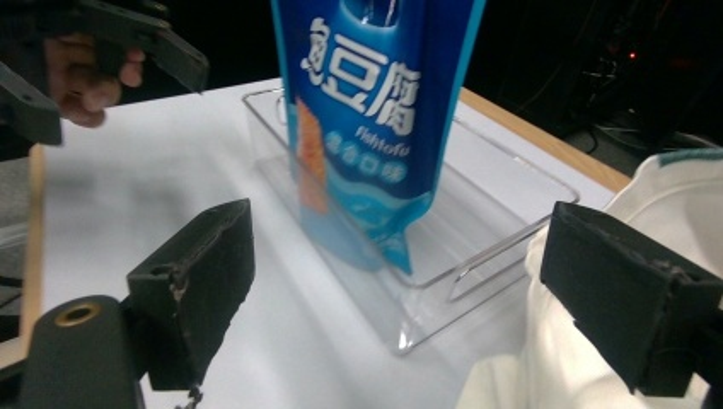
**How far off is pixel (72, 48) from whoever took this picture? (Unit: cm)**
25.0cm.

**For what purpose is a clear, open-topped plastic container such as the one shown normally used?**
Holding and organising items

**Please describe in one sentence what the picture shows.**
A blue food package stands in a clear plastic container on a white table, with black gripper jaws in the foreground and white fabric on the right.

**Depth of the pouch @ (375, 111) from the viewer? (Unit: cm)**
21.1cm.

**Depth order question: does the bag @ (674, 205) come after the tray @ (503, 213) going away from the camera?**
No.

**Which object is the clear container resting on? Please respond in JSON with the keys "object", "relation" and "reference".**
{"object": "clear container", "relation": "on", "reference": "white table"}

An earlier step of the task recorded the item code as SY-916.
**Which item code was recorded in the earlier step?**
SY-916

